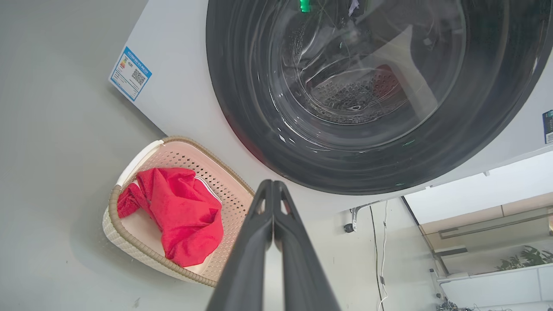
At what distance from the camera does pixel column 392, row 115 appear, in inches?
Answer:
14.6
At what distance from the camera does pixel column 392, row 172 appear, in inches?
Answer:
14.3
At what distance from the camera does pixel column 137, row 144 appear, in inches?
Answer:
18.8
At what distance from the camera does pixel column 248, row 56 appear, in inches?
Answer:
13.0
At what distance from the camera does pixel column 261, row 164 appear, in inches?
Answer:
18.8
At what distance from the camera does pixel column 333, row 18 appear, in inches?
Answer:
12.9
